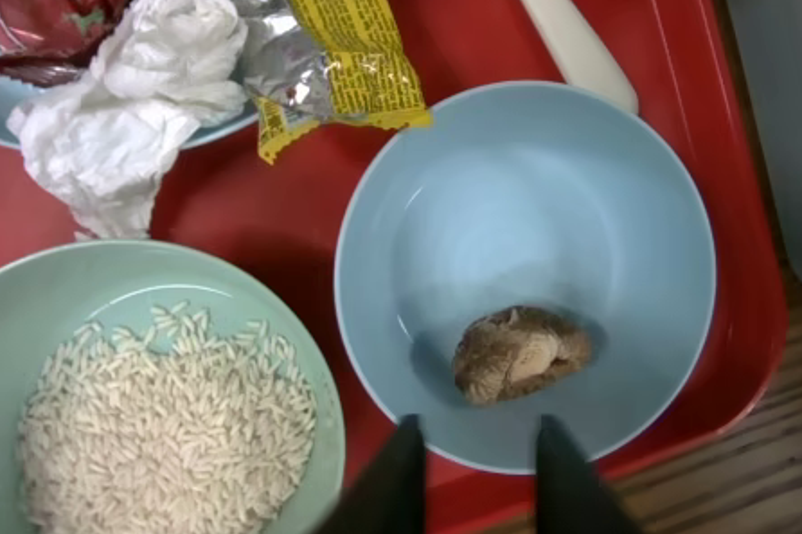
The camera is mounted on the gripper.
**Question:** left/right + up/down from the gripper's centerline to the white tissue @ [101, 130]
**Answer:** Left by 11 centimeters, then up by 3 centimeters.

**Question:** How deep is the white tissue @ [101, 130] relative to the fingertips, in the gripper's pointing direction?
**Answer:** 9 centimeters.

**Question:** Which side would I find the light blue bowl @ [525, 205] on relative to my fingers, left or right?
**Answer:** Right.

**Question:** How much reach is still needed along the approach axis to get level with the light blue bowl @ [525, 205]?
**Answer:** 14 centimeters.

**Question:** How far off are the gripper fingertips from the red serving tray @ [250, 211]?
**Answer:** 15 centimeters.

